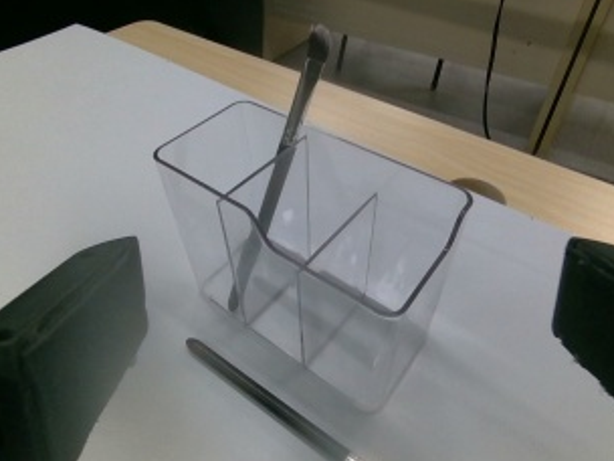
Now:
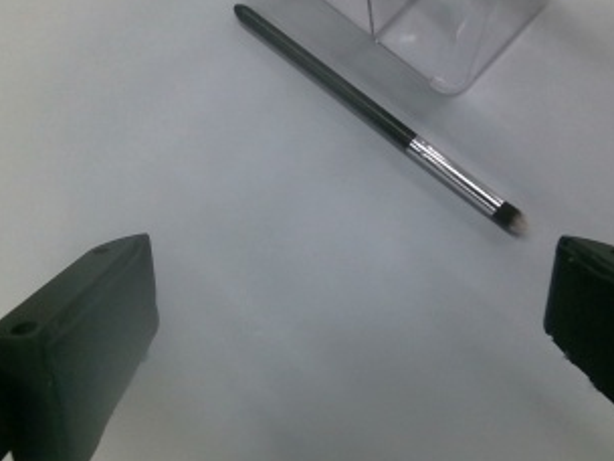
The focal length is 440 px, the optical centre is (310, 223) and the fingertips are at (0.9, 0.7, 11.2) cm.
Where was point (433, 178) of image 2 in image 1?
out of view
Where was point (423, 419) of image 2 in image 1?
out of view
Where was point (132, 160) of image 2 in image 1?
out of view
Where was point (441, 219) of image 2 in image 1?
out of view
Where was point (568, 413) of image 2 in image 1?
out of view
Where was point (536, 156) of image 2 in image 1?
out of view
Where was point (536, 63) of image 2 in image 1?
[429, 384]
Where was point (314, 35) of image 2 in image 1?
[254, 363]
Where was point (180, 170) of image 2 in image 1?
out of view
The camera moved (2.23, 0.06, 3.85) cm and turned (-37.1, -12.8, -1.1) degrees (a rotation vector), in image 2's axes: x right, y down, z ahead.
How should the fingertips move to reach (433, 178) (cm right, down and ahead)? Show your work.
Same point in image 1: out of view, so can't triangulate
Depth ≈ 17.1 cm
Right of the camera = (x - centre x) × depth / focal length = (433 - 310) × 17.1 / 440 = 4.8 cm
Down from the camera = (y - centre y) × depth / focal length = (178 - 223) × 17.1 / 440 = -1.7 cm
Offset = (right, down, depth) - fingertips = (4.8, -1.7, 17.1) - (0.9, 0.7, 11.2) = (3.9, -2.4, 5.9) cm
Between the fingers? no
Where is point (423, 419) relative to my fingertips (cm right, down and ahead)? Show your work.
Same point in image 1: out of view, so can't triangulate
Depth ≈ 15.9 cm
Right of the camera = (x - centre x) × depth / focal length = (423 - 310) × 15.9 / 440 = 4.1 cm
Down from the camera = (y - centre y) × depth / focal length = (419 - 223) × 15.9 / 440 = 7.1 cm
Offset = (right, down, depth) - fingertips = (4.1, 7.1, 15.9) - (0.9, 0.7, 11.2) = (3.2, 6.4, 4.7) cm
Between the fingers? no
